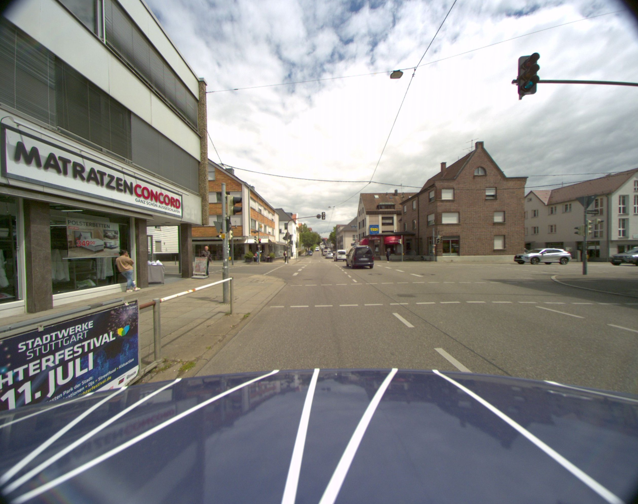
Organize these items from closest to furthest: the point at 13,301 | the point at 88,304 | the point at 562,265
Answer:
1. the point at 13,301
2. the point at 88,304
3. the point at 562,265

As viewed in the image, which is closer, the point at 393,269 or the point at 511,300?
the point at 511,300

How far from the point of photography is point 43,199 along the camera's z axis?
556 cm

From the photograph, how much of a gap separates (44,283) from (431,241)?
32.7 meters

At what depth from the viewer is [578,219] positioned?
2991 centimetres

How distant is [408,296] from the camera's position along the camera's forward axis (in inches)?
320

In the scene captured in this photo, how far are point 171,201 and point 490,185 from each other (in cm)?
3316

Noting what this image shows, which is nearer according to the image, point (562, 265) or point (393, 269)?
point (393, 269)

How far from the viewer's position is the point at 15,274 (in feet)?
19.1

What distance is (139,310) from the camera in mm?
6402

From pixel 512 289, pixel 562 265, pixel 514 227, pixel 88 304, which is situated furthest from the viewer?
pixel 514 227

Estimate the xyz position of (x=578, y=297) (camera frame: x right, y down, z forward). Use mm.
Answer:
(8868, 1543, 7901)

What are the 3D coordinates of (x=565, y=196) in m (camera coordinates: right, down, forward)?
(34.21, -7.68, 32.28)

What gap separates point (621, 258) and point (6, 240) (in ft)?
122

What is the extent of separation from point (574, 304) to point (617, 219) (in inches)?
1317

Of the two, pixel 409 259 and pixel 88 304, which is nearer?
pixel 88 304

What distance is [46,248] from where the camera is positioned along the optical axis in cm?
579

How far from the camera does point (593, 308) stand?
6382 mm

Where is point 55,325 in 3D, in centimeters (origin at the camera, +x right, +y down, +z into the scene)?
(-587, 163, 508)

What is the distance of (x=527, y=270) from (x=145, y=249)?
80.0ft

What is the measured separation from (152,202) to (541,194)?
48.6 meters

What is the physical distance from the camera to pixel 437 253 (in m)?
28.5

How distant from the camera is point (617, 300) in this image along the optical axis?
7.39 meters
